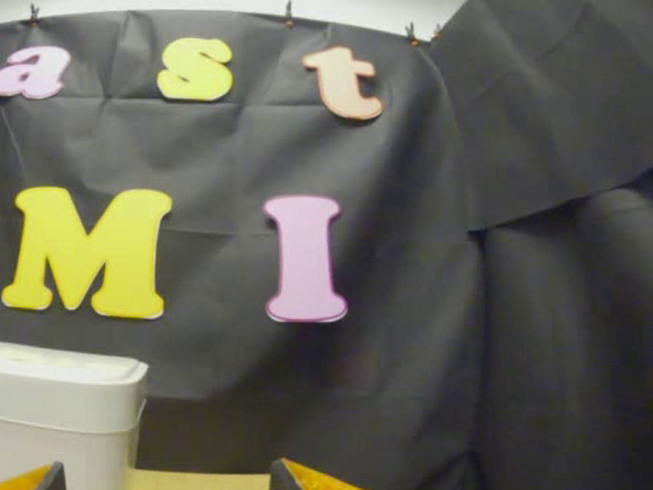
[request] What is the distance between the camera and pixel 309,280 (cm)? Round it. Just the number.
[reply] 85
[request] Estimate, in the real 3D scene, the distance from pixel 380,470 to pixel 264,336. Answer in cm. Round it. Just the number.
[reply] 43
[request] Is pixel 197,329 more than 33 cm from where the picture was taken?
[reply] Yes.
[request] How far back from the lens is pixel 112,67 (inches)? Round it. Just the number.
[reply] 36
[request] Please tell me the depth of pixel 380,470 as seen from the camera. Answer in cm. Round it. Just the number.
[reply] 79
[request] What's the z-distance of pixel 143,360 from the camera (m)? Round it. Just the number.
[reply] 0.73
